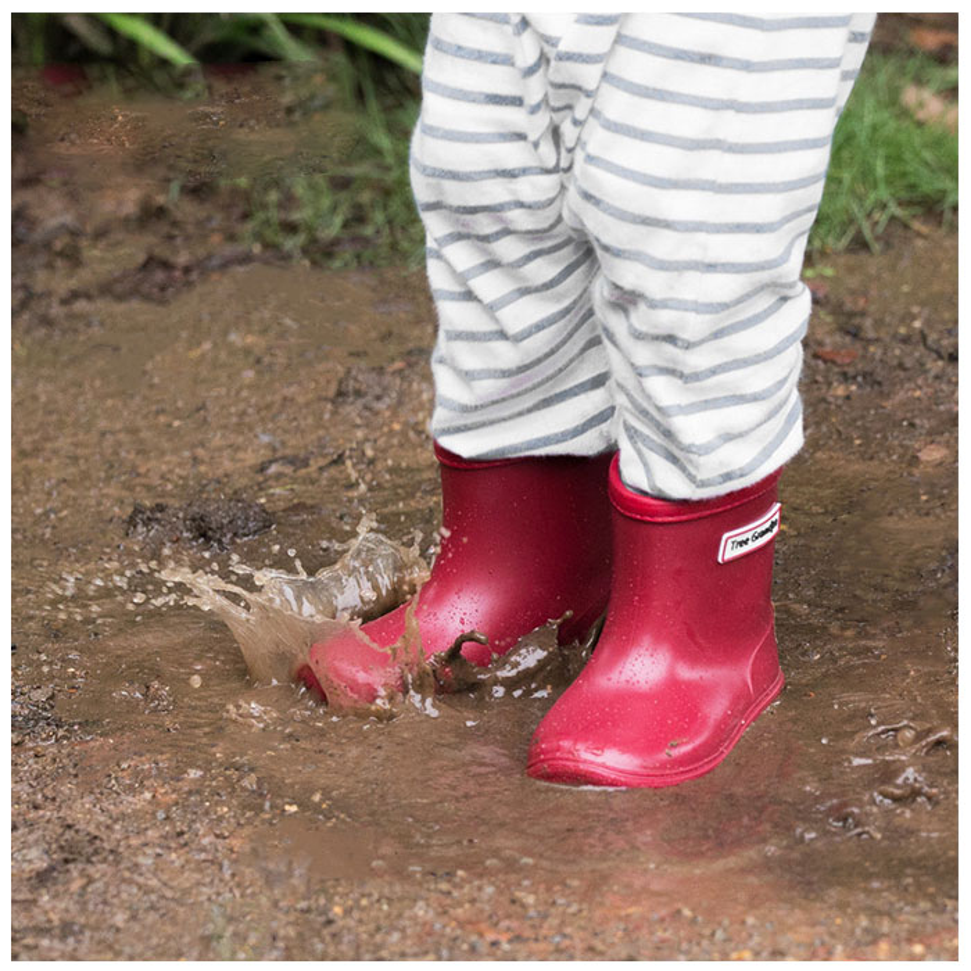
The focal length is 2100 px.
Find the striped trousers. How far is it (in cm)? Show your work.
Position in the image: (627, 235)
Opposite edges: (627, 484), (648, 14)
Size in pixels = sqrt((648 - 627)^2 + (484 - 14)^2) = 470 px
True size: about 25.7 cm
Depth = focal length * true size / size in pixels = 2100 * 25.7 / 470 = 114.8 cm
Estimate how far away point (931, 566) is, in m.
1.45
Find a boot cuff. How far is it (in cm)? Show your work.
Position in the image: (684, 507)
Opposite edges: (611, 501), (774, 488)
Size in pixels = sqrt((774 - 611)^2 + (501 - 488)^2) = 164 px
True size: about 9.4 cm
Depth = focal length * true size / size in pixels = 2100 * 9.4 / 164 = 120.4 cm
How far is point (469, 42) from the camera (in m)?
1.16
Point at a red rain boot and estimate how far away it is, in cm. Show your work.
Position in the image: (672, 642)
Opposite edges: (608, 784), (774, 473)
Size in pixels = sqrt((774 - 608)^2 + (784 - 473)^2) = 353 px
True size: about 20.6 cm
Depth = focal length * true size / size in pixels = 2100 * 20.6 / 353 = 122.5 cm
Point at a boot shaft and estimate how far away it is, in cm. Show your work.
Position in the image: (697, 562)
Opposite edges: (613, 544), (771, 579)
Size in pixels = sqrt((771 - 613)^2 + (579 - 544)^2) = 162 px
True size: about 9.5 cm
Depth = focal length * true size / size in pixels = 2100 * 9.5 / 162 = 123.1 cm
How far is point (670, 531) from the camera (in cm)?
120.4
